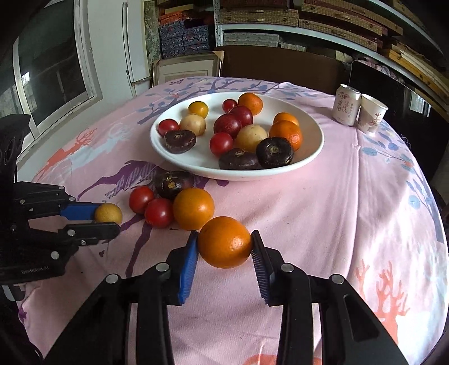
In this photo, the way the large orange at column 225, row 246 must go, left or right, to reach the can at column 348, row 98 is right.
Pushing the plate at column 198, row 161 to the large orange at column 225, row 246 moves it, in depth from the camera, closer
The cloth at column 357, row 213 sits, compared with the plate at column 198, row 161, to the right in the photo.
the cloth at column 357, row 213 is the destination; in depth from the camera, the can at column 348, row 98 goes closer
